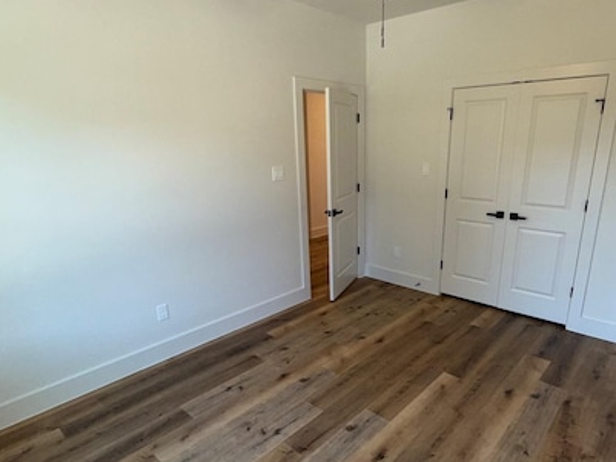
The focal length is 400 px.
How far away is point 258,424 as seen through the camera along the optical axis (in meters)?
2.25

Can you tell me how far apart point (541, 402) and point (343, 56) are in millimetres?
3358

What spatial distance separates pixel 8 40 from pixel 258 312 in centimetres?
238

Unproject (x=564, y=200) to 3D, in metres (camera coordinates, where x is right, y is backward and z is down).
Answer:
(2.07, -3.03, -0.24)

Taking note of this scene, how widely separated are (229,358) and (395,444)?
142 centimetres

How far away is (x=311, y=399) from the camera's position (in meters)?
2.43

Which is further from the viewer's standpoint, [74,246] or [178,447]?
[74,246]

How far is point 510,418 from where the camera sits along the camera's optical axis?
7.01 feet

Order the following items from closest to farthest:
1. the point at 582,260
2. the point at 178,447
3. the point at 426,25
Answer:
the point at 178,447 < the point at 582,260 < the point at 426,25

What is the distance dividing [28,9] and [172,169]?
3.48 ft

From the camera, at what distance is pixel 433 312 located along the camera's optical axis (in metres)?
3.58

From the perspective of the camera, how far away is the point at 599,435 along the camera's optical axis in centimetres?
196

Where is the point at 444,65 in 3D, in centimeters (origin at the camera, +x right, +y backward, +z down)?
(125, -359, -148)

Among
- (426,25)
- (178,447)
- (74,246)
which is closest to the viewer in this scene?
(178,447)

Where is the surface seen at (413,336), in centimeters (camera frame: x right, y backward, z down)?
(88, -313, 87)

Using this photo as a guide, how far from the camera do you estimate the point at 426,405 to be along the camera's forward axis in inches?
90.3

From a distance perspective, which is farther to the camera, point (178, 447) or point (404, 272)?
point (404, 272)

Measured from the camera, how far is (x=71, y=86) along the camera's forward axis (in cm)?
242

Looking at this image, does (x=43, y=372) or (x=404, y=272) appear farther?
(x=404, y=272)

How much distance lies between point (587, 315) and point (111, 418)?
3.50 metres

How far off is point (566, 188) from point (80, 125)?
3.40m

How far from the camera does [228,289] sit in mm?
3305

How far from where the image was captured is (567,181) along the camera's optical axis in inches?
118
